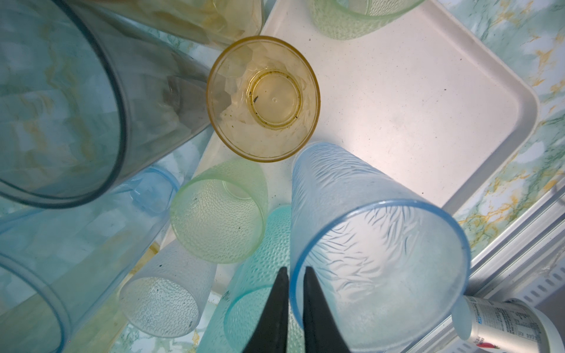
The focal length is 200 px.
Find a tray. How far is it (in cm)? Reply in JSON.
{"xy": [413, 91], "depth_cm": 19.6}
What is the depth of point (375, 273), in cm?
12.4
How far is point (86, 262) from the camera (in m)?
0.121
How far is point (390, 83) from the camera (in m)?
0.194
